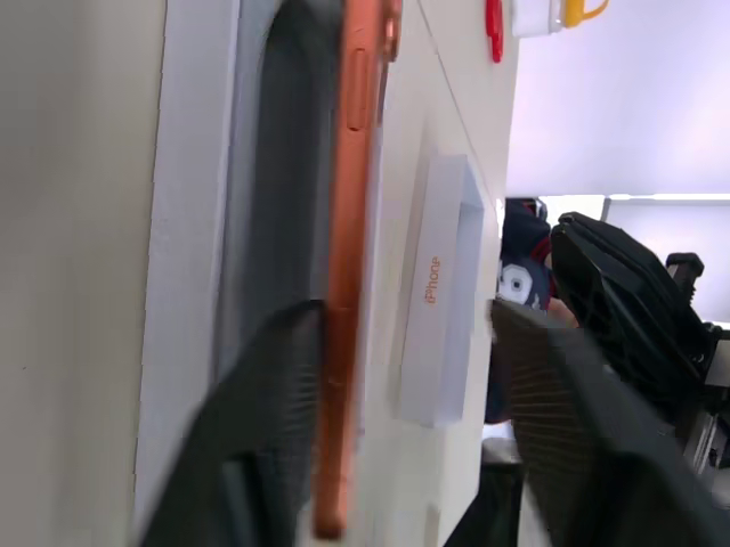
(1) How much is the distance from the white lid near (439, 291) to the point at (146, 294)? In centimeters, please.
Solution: 21.8 cm
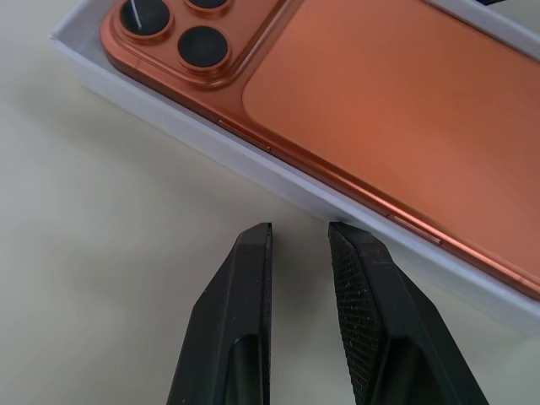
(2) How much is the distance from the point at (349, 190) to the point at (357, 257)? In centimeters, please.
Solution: 2.4 cm
